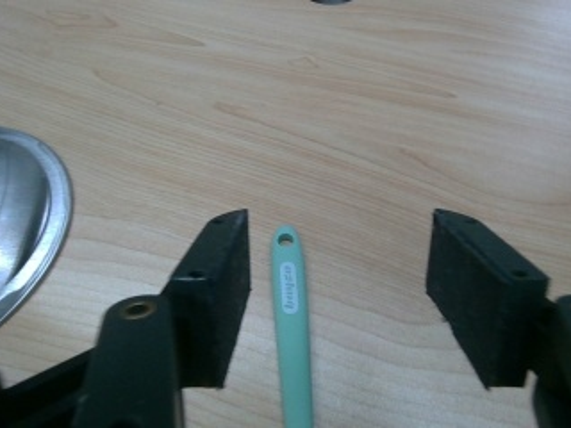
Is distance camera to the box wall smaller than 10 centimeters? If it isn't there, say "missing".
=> missing
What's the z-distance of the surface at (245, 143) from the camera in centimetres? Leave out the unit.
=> 22.9
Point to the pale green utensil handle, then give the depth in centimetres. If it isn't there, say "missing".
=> (291, 312), 16.6 centimeters
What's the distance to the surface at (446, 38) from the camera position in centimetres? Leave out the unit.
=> 27.8
